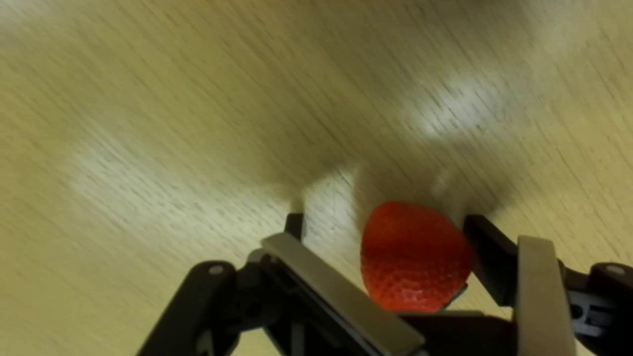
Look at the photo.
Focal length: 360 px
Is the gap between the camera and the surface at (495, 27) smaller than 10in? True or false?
true
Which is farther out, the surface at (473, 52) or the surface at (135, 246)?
the surface at (135, 246)
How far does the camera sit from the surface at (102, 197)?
6.6in
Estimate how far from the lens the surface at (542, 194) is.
6.2in
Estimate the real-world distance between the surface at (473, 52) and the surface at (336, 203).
3.2in
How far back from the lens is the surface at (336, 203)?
6.5in
